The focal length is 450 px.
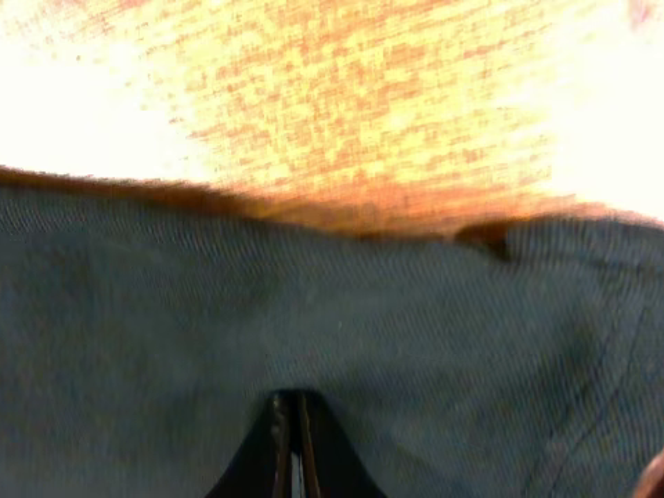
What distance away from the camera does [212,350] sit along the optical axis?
0.316 feet

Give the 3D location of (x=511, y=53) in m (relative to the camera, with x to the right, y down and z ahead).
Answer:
(0.031, -0.034, 0.079)

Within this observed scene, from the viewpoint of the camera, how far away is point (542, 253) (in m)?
0.08

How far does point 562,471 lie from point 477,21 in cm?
8.8

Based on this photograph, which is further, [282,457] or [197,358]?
[197,358]

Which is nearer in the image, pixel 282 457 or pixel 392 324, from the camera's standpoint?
pixel 282 457

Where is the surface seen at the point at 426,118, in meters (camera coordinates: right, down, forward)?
(0.017, -0.024, 0.083)

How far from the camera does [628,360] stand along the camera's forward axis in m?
0.09

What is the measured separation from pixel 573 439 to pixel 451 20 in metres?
0.08

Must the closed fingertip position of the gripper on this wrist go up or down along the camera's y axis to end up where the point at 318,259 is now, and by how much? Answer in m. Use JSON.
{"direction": "up", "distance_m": 0.033}

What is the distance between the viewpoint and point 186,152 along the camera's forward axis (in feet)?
0.29

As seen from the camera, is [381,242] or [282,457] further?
[381,242]

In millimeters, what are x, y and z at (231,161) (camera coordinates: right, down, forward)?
(-20, -17, 88)

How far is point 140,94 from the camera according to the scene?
8.7cm

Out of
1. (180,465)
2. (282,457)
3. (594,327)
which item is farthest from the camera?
(180,465)

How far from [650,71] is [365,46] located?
4.8cm

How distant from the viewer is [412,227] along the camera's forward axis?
8.8 cm

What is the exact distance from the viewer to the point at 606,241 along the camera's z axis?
0.08m

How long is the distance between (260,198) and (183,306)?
29 mm

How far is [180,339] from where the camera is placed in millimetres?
97

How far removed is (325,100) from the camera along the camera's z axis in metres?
0.08

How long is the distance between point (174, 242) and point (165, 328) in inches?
0.78

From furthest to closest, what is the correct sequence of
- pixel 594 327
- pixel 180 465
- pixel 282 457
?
pixel 180 465 → pixel 594 327 → pixel 282 457

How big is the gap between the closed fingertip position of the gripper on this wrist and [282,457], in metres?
0.03

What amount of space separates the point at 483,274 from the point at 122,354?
0.262ft

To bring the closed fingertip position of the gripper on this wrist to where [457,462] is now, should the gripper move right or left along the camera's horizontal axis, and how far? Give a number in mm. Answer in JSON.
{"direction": "right", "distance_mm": 33}

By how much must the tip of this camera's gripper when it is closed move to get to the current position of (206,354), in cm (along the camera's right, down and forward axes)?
(-2.1, -1.1, 0.2)
